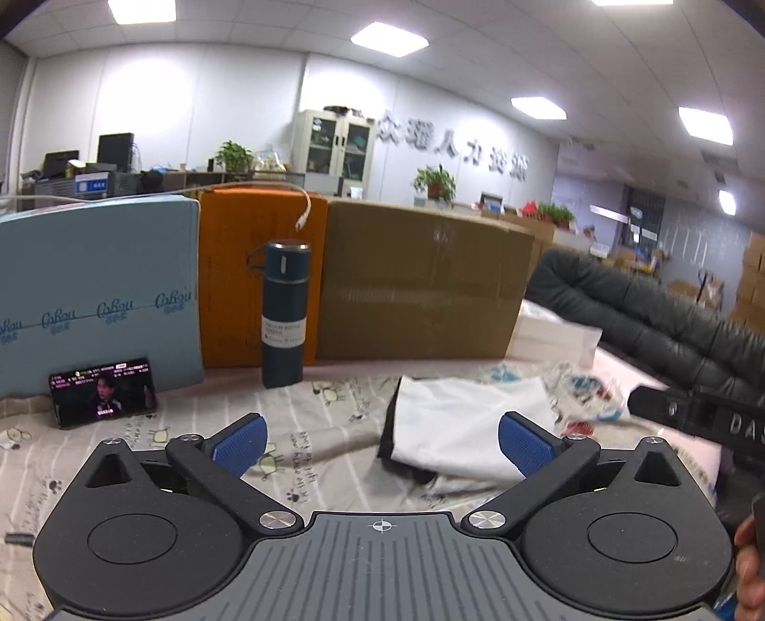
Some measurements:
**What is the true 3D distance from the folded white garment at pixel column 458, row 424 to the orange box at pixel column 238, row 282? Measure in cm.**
37.8 cm.

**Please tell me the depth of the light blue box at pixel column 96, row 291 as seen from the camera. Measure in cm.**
34.2 cm.

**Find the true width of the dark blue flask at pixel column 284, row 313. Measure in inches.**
2.5 in.

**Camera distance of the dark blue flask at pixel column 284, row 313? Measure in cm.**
47.1 cm.

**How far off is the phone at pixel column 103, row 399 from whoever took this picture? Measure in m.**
0.361 m.

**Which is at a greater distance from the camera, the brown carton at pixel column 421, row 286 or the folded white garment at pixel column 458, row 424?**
The brown carton.

